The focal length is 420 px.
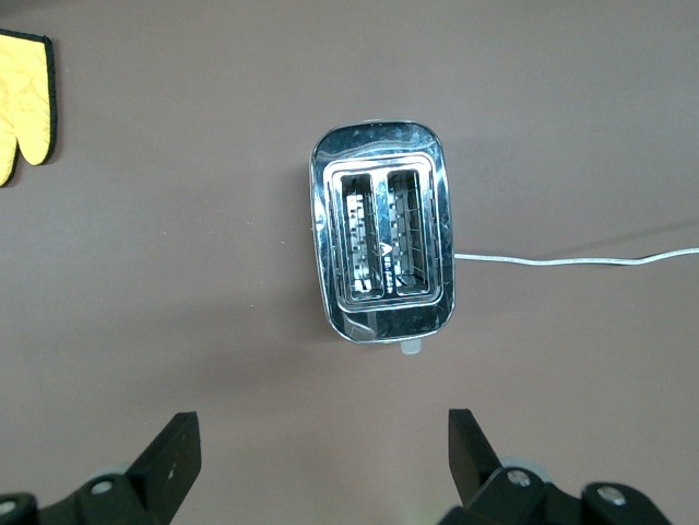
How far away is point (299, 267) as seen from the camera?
2.131 ft

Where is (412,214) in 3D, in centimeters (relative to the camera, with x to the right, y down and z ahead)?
(6.9, -5.7, 48.7)

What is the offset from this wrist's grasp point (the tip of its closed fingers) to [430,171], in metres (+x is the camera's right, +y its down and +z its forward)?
(0.098, -0.163, 0.305)

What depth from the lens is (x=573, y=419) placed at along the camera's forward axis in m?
0.682

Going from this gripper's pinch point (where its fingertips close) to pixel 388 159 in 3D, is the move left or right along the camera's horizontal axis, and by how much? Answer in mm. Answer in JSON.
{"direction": "right", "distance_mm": 50}

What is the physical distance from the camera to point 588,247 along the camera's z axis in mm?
657

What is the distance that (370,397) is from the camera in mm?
671

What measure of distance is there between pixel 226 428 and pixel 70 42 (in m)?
0.623

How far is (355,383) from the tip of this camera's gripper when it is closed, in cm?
52.1

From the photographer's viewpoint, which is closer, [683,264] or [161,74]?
[161,74]

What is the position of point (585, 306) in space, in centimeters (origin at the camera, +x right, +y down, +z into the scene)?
(37.1, 6.8, 66.6)

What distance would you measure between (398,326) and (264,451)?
1.161ft

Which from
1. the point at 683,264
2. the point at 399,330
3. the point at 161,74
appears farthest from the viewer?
the point at 683,264

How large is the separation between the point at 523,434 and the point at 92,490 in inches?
27.92

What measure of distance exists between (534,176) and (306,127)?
0.355 m

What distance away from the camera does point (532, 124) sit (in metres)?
0.638

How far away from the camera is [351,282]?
0.480m

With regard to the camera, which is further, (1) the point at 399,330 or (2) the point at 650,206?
(2) the point at 650,206

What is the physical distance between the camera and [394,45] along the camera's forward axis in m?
0.623

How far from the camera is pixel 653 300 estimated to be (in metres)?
0.668

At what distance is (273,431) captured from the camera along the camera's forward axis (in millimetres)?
671

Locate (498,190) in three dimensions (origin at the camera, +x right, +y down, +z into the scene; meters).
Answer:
(0.224, -0.112, 0.646)

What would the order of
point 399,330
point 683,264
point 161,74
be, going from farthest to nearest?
point 683,264 → point 161,74 → point 399,330

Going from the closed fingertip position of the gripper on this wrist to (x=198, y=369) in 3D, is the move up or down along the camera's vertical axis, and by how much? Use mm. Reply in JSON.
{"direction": "down", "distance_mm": 104}

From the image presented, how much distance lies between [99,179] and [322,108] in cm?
35.1

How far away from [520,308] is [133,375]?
0.615 m
